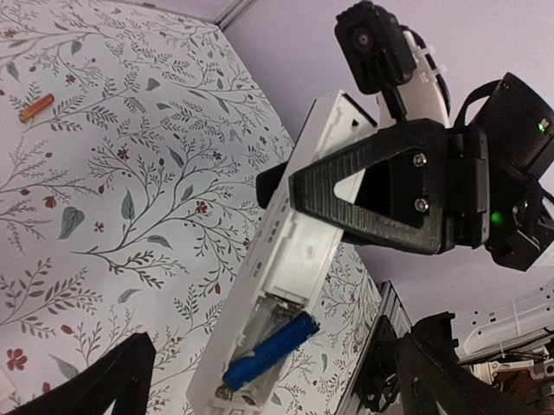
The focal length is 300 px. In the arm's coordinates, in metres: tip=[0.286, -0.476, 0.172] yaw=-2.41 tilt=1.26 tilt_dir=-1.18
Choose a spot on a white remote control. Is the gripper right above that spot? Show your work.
White remote control: at (299, 233)
Going straight down, the gripper lands at: (255, 358)
Offset right in the image: about -0.004 m
Offset up in the image: about 0.042 m
Image right, in the arm's axes = (cos(yaw), sin(yaw)) = (cos(-2.41), sin(-2.41)) = (-0.744, -0.668)
Image up, in the arm's axes = (-sin(yaw), cos(yaw)) = (0.668, -0.744)
Move = offset right * image right + offset up * image up = -0.004 * (-0.744, -0.668) + 0.042 * (0.668, -0.744) = (0.031, -0.029) m
New position = tip + move = (0.286, -0.476) + (0.031, -0.029) = (0.317, -0.505) m
Distance to move = sqrt(0.031^2 + (-0.029)^2) = 0.042 m
Lined up (within 0.02 m)? 0.042 >= 0.02, so no
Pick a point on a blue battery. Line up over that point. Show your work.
Blue battery: at (270, 350)
Going straight down, the gripper lands at: (255, 358)
Offset right in the image: about 0.004 m
Offset up in the image: about 0.003 m
Image right, in the arm's axes = (cos(yaw), sin(yaw)) = (cos(-2.41), sin(-2.41)) = (-0.744, -0.668)
Image up, in the arm's axes = (-sin(yaw), cos(yaw)) = (0.668, -0.744)
Move = offset right * image right + offset up * image up = 0.004 * (-0.744, -0.668) + 0.003 * (0.668, -0.744) = (-0.001, -0.005) m
New position = tip + move = (0.286, -0.476) + (-0.001, -0.005) = (0.285, -0.481) m
Distance to move = sqrt((-0.001)^2 + (-0.005)^2) = 0.005 m
Already lined up (within 0.02 m)? 0.005 < 0.02, so yes
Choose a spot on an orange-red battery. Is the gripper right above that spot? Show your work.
Orange-red battery: at (37, 106)
Going straight down, the gripper lands at: (255, 358)
Offset right in the image: about -0.158 m
Offset up in the image: about 0.183 m
Image right, in the arm's axes = (cos(yaw), sin(yaw)) = (cos(-2.41), sin(-2.41)) = (-0.744, -0.668)
Image up, in the arm's axes = (-sin(yaw), cos(yaw)) = (0.668, -0.744)
Move = offset right * image right + offset up * image up = -0.158 * (-0.744, -0.668) + 0.183 * (0.668, -0.744) = (0.240, -0.031) m
New position = tip + move = (0.286, -0.476) + (0.240, -0.031) = (0.526, -0.507) m
Distance to move = sqrt(0.240^2 + (-0.031)^2) = 0.242 m
Lined up (within 0.02 m)? 0.242 >= 0.02, so no
